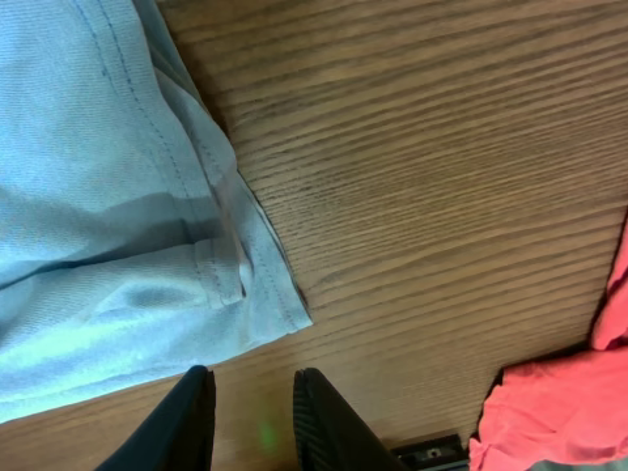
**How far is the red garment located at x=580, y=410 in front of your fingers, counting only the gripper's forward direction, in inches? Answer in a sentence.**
The gripper's remaining advance to be level with the red garment located at x=580, y=410 is 6.2 in.

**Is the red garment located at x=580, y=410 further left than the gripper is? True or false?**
false

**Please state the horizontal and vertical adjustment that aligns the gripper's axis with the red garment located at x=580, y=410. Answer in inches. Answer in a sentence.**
To center the red garment located at x=580, y=410 on the tool axis, the gripper moves 9.4 in to the right and 6.9 in down.

